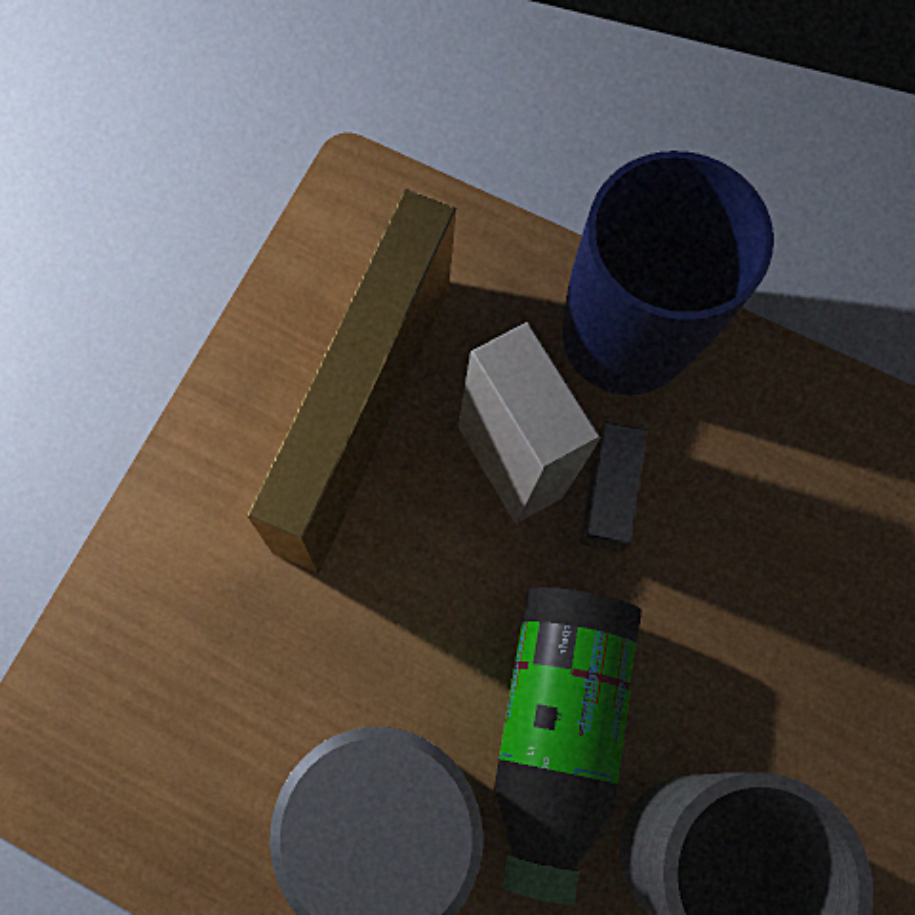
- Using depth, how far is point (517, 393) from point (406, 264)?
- 7.9 cm.
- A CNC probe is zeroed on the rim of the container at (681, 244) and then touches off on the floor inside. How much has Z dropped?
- 10.3 cm.
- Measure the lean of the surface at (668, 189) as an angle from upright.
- 1°.
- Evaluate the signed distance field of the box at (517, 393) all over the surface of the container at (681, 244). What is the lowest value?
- 3.4 cm.
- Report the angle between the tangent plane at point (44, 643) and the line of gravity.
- 90°.
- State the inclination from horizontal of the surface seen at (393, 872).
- 0°.
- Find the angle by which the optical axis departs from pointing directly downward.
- 16°.
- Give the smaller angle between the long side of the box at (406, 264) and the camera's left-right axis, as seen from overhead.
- 67°.
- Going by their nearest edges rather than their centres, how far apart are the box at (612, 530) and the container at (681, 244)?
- 2.1 cm.
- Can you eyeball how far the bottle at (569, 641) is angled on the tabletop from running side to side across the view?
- 79°.
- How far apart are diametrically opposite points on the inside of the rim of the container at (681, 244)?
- 6.8 cm.
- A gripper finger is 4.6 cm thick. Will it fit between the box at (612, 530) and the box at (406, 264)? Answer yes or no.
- Yes.
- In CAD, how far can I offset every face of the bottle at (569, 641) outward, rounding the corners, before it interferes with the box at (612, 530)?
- 3.0 cm.
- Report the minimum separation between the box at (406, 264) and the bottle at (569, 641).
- 9.2 cm.
